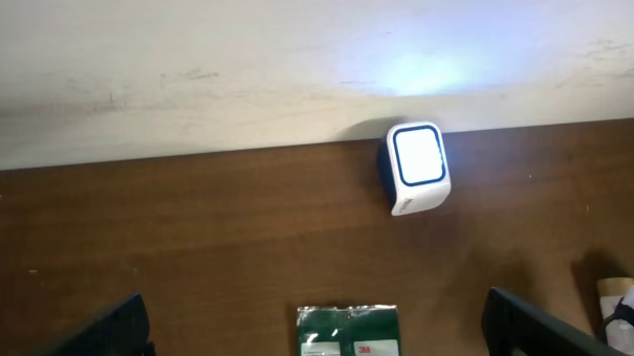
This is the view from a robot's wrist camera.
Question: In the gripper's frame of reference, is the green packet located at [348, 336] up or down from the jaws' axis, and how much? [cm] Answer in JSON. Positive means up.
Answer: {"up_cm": -30.4}

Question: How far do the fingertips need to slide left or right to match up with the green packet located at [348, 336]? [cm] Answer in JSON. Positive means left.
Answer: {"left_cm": -4.0}

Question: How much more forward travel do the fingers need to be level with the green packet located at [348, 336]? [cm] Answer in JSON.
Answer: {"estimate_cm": 25.1}

